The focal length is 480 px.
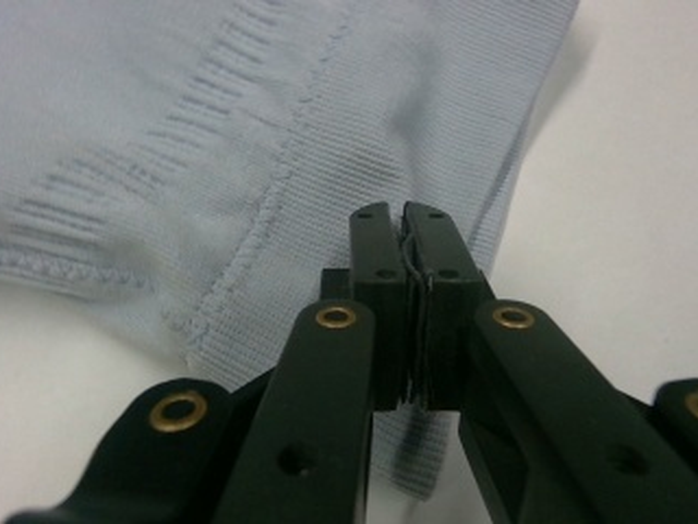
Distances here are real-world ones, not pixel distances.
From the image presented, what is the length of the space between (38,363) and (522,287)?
0.398 feet

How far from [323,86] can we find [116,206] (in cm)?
6.0

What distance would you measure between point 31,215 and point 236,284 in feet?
0.167

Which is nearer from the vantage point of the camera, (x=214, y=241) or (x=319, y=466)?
(x=319, y=466)

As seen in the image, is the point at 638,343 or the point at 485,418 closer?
the point at 485,418

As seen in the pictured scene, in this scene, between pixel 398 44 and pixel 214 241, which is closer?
pixel 214 241

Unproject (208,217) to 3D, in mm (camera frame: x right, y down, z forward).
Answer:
(-33, -11, 113)

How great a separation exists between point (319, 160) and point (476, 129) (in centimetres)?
4.2

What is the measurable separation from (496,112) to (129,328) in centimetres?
10.5

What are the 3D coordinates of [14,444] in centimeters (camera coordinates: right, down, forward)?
(-7.7, 4.2, 11.0)

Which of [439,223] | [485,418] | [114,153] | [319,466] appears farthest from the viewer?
[114,153]

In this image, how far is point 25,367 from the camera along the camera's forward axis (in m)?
0.118

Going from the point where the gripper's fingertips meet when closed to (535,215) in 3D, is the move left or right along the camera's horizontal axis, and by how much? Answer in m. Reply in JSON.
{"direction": "right", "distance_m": 0.037}

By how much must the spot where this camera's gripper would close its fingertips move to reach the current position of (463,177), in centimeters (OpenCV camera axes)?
(1.5, -2.3, 0.6)

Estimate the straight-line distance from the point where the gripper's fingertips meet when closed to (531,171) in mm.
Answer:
47

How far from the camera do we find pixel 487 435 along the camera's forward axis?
74mm

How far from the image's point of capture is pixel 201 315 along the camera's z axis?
10.3cm

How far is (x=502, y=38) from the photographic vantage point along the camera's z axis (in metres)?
0.139

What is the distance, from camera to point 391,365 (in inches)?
3.33

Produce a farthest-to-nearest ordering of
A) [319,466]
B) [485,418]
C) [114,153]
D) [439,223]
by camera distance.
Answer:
[114,153] > [439,223] > [485,418] > [319,466]

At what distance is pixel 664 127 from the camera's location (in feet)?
0.439

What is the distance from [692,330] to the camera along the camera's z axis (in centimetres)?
10.8

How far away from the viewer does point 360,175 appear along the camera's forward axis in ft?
0.379

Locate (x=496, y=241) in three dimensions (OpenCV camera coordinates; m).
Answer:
(0.036, -0.005, 0.115)

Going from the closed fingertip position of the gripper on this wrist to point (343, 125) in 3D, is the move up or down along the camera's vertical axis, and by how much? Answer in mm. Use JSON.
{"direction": "up", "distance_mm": 36}

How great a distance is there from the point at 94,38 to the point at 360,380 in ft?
0.424

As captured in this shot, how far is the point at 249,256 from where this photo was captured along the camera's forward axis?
0.108 meters
